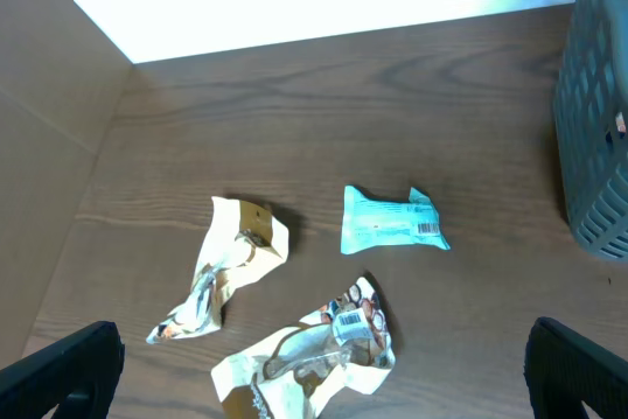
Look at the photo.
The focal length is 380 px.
Q: Which way must the camera pan, left or right, for the barcode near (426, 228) to arrive at the middle of the frame?
A: right
Q: If the image were mistakenly rotated 180 degrees, which side of centre would the barcode land on, right or left?
A: left
